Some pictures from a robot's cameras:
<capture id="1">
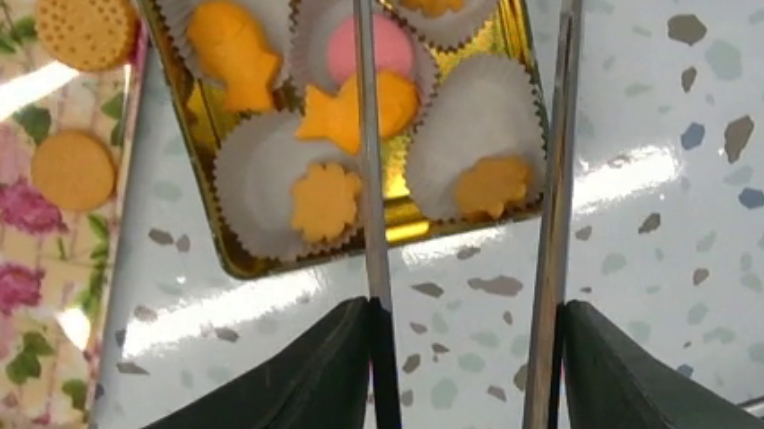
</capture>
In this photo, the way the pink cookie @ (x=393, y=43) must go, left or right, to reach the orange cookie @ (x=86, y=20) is left.
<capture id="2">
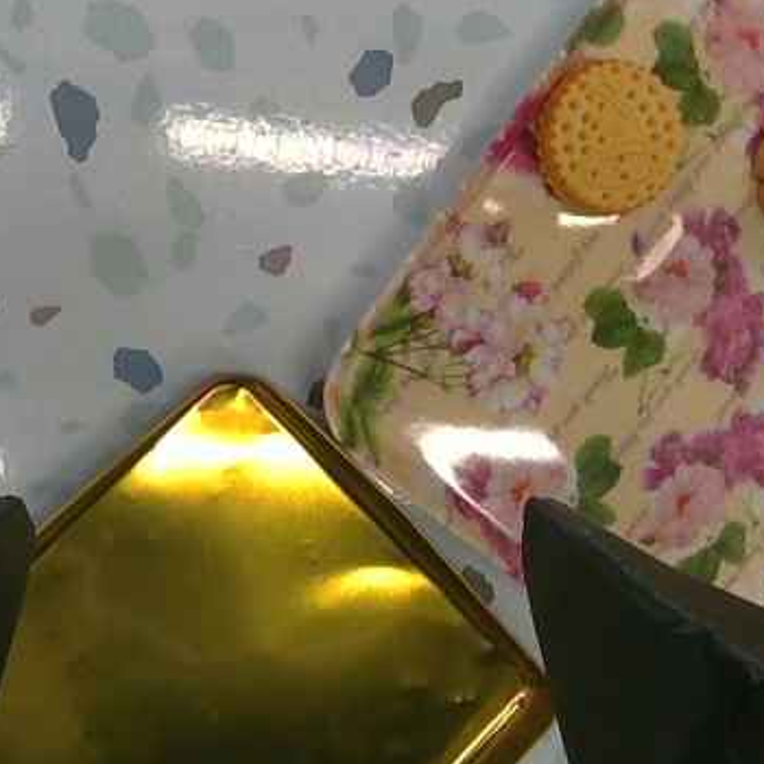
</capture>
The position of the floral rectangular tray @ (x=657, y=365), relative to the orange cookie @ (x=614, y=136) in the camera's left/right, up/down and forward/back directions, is 2 cm to the right, 7 cm down and 3 cm forward.
